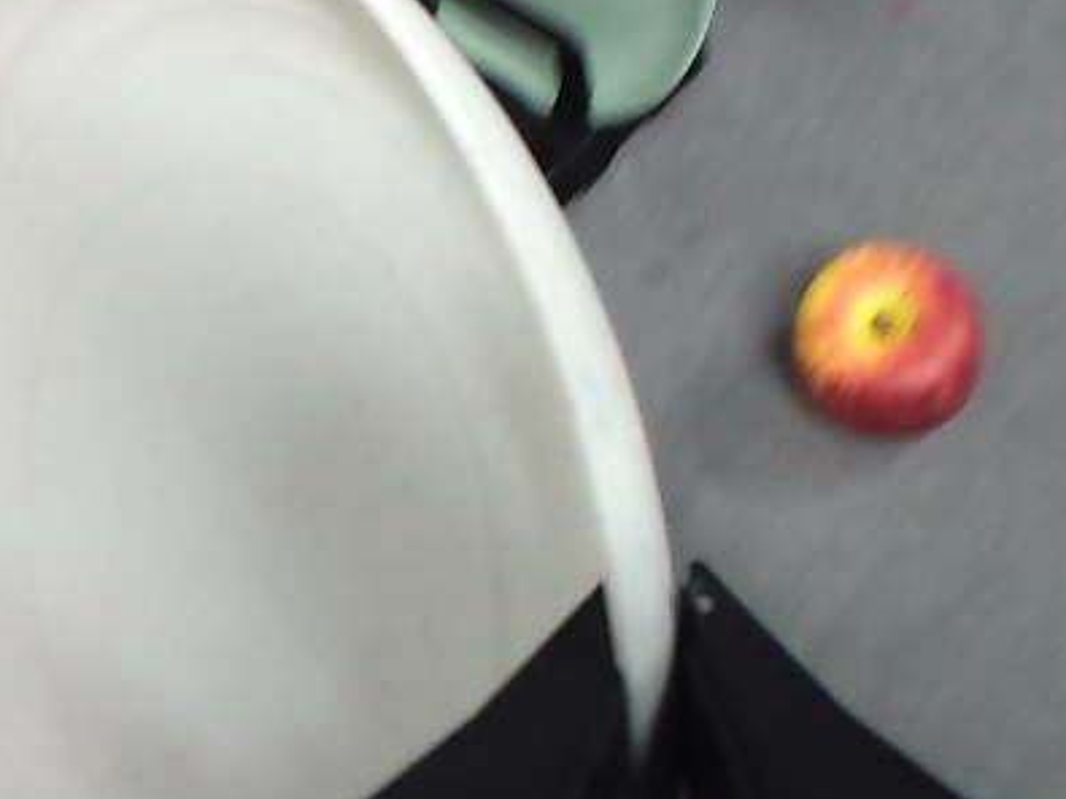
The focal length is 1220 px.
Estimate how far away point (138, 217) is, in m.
0.179
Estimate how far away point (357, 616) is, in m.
0.163
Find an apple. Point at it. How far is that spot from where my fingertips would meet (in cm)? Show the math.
Where the fingertips would meet: pixel (670, 652), depth ≈ 12.3 cm
Apple: pixel (889, 317), depth ≈ 48.2 cm
Ahead = object depth − fingertip depth = 48.2 − 12.3 = 35.9 cm
Right of the fingertips ≈ 8.9 cm
Down from the fingertips ≈ -4.6 cm
Total distance = √(ahead² + right² + down²) = √(35.9² + 8.9² + (-4.6)²) = 37.3 cm
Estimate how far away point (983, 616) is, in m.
0.456
